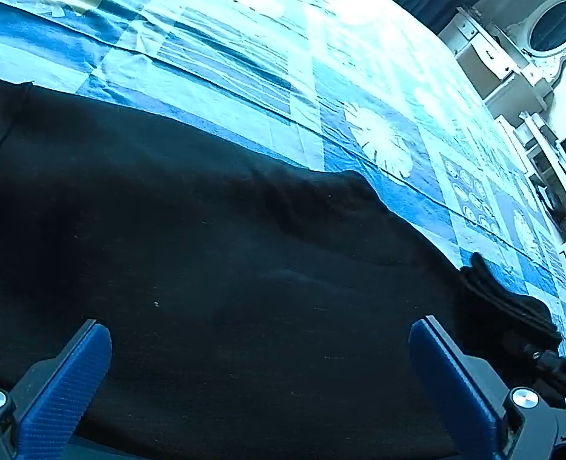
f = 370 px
From the camera's point of view, is the bed located at (200, 8) more than 0.9 m away?
[a] Yes
[b] No
b

i need the depth for point (176, 91)
[a] 0.190 m
[b] 0.285 m
b

Depth difference? point (508, 180) vs. point (24, 130).
[a] 1.135 m
[b] 0.637 m
b

